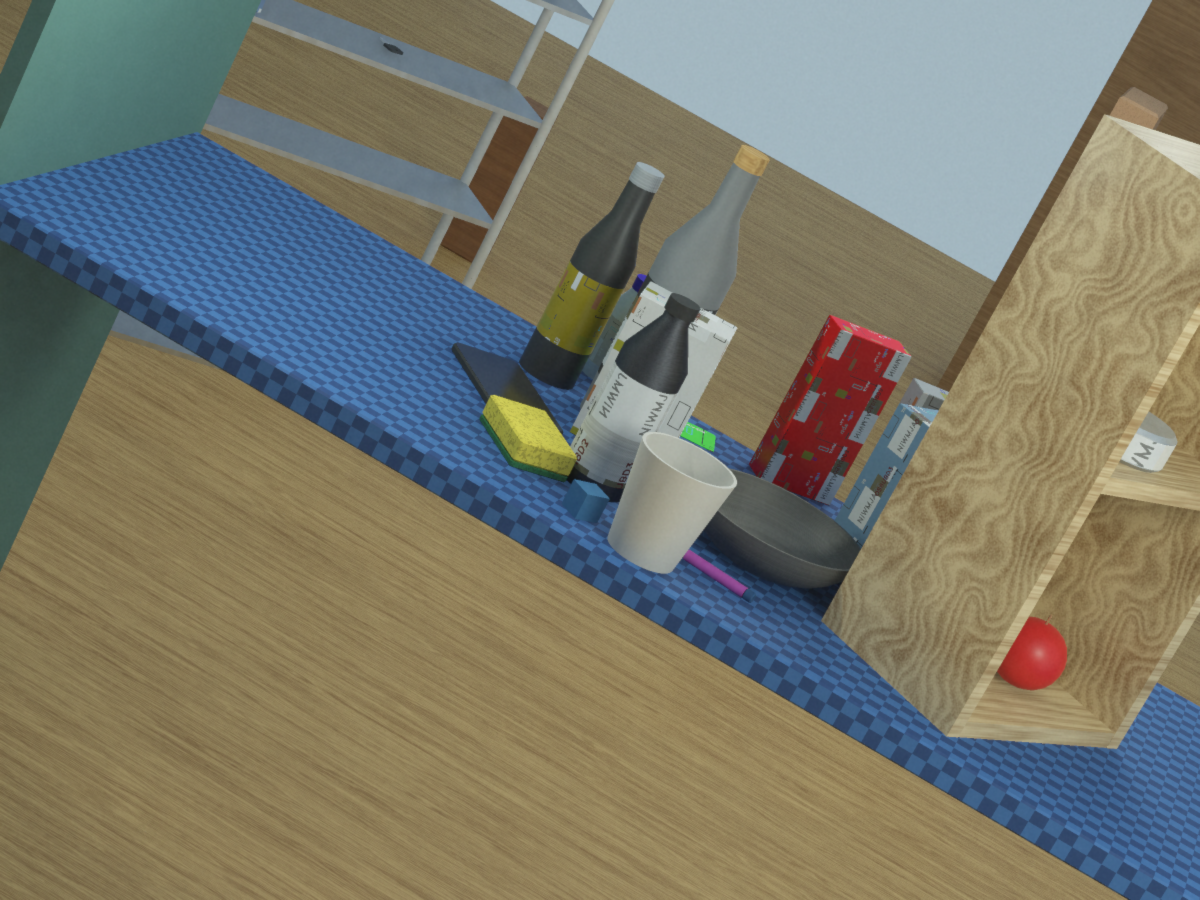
Q1. depth from camera for the cube at pixel (585, 501)
(in m) Roughly is fine. Format: JSON
A1. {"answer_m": 2.7}

Q2. What depth does the camera see the spot at (786, 575) at? (in m) Roughly is fine. Format: JSON
A2. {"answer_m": 2.7}

Q3. Say how far the bottle at pixel (590, 286) is from the box at pixel (829, 410). (in m) Roughly is fine. Format: JSON
A3. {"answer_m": 0.3}

Q4. Work out how far the sponge at pixel (528, 438) is from the spot at (261, 768). (in m) Roughly is fine. Format: JSON
A4. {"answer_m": 0.8}

